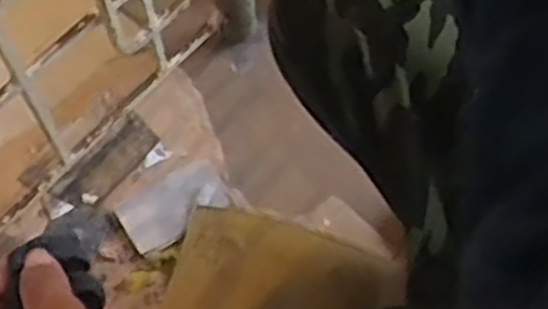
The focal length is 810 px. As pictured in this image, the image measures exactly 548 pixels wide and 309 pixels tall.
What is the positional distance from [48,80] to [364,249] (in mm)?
599

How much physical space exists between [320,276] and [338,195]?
0.426 feet

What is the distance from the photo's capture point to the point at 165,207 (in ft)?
3.007

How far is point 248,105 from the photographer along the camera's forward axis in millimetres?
979

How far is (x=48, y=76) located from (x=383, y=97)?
0.789 metres

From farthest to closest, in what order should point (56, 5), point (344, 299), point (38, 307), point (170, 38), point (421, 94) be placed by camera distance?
point (56, 5) > point (170, 38) > point (344, 299) > point (421, 94) > point (38, 307)

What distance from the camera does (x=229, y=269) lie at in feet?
2.790

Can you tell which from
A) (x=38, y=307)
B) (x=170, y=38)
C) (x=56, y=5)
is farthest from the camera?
(x=56, y=5)

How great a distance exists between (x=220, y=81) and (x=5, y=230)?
0.296m

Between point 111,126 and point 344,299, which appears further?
point 111,126

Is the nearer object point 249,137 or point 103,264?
point 103,264

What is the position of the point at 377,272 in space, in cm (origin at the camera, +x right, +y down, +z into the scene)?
(11.0, 12.6, 85.7)

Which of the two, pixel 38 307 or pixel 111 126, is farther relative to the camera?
pixel 111 126

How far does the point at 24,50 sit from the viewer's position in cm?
141.4

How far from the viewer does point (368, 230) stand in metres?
0.909

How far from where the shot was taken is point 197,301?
2.785ft

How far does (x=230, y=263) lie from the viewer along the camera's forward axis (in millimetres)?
853

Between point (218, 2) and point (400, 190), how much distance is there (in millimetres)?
481

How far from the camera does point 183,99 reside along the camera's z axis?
1015 mm

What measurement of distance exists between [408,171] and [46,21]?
0.965 metres

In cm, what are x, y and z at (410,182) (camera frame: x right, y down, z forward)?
(9.9, 2.0, 58.2)

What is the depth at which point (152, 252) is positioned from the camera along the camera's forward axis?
90.2cm

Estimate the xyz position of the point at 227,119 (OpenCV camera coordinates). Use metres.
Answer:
(-0.057, -0.043, 0.991)
